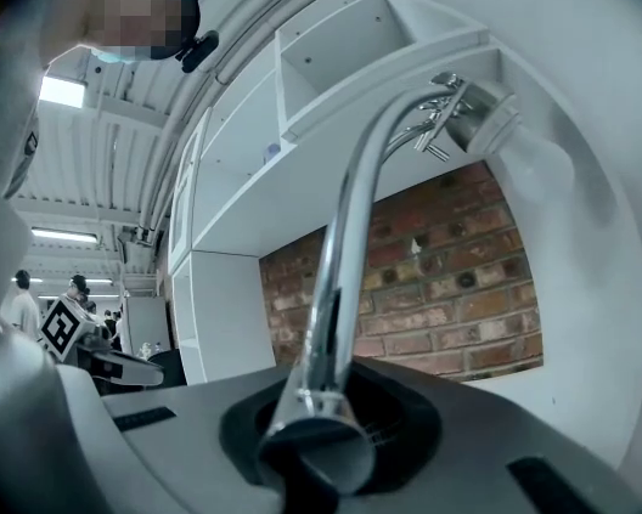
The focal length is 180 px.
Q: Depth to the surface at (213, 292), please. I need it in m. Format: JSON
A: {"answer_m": 0.474}
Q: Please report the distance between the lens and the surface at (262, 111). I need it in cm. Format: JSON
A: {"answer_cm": 43.1}
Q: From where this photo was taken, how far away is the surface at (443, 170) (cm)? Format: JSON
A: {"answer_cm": 31.0}
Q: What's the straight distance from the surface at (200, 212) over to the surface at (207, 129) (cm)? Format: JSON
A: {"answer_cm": 37.6}
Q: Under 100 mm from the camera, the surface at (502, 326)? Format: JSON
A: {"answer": false}
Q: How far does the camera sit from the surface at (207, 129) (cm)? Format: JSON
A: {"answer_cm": 58.9}
